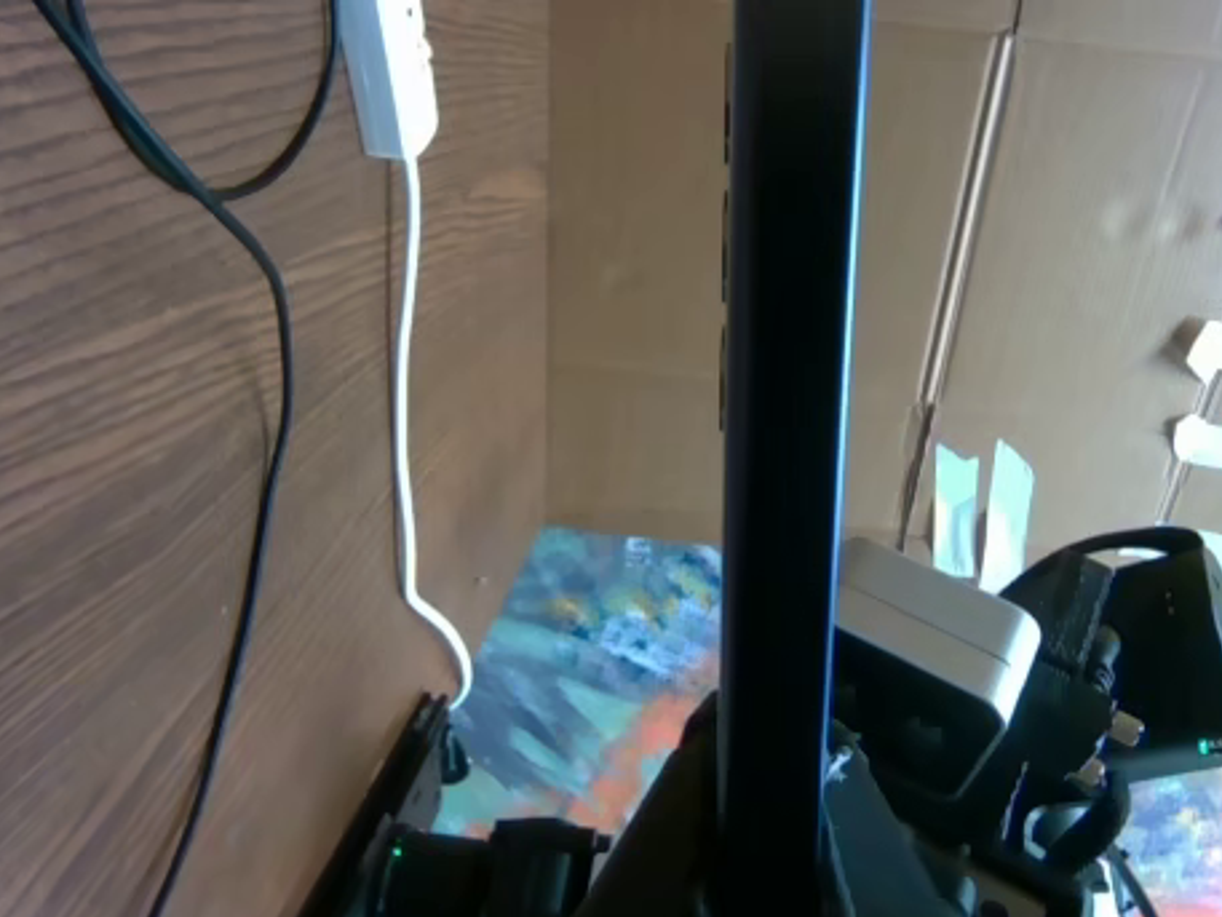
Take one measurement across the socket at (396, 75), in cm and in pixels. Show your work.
Actual size ≈ 4.3 cm
Edge pixels: (352, 85), (428, 69)
Apparent size = √((428 - 352)² + (85 - 69)²) = 78 px
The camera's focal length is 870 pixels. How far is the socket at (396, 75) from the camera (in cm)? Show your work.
Depth = focal length · actual size / apparent size = 870 · 4.3 / 78 = 48.0 cm
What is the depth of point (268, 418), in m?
0.419
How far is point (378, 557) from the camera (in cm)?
57.2
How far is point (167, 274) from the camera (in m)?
0.333
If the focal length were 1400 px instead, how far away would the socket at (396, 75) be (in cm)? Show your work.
Depth = focal length · actual size / apparent size = 1400 · 4.3 / 78 = 77.2 cm
